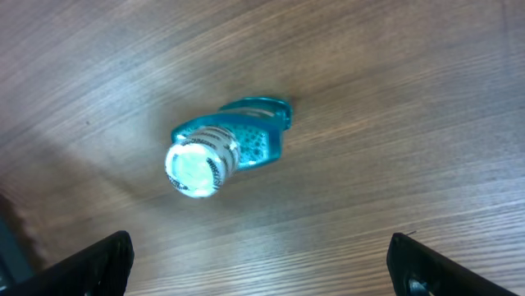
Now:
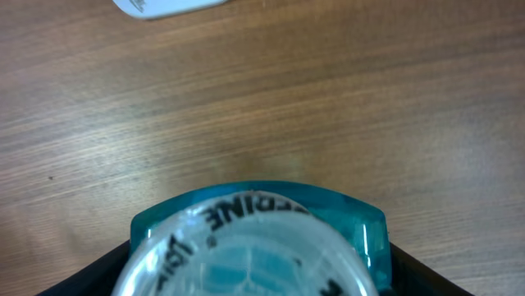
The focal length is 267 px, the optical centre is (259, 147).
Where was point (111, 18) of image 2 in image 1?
[87, 0]
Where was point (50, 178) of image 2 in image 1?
[87, 123]
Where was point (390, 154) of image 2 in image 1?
[305, 61]
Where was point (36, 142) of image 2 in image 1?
[72, 101]
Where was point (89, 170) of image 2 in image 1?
[107, 113]
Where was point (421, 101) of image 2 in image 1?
[323, 12]
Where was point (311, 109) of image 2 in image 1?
[240, 38]
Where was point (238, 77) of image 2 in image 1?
[184, 25]
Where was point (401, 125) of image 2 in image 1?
[310, 36]
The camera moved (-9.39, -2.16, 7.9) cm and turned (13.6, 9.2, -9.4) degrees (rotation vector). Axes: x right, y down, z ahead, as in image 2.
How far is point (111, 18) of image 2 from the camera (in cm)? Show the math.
In image 1: (87, 0)
Lens distortion: small
With the camera's turn undone = (87, 0) rotated by (-13.6, -9.2, 9.4) degrees = (66, 34)
Shift in x = 66 - 111 = -45 px
Pixels from centre = 66 - 259 = -193 px
Depth = (focal length * move right - pixels from centre * move ahead) / shift = (267 * (-9.39) - (-193) * 7.9) / (-45) = (-2507.13 - (-1524.7)) / (-45) = -982.43 / (-45) = 21.8 cm
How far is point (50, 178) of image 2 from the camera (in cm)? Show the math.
In image 1: (87, 123)
Lens distortion: small
With the camera's turn undone = (87, 123) rotated by (-13.6, -9.2, 9.4) degrees = (22, 152)
Shift in x = 22 - 50 = -28 px
Pixels from centre = 22 - 259 = -237 px
Depth = (focal length * move right - pixels from centre * move ahead) / shift = (267 * (-9.39) - (-237) * 7.9) / (-28) = (-2507.13 - (-1872.3)) / (-28) = -634.83 / (-28) = 22.7 cm
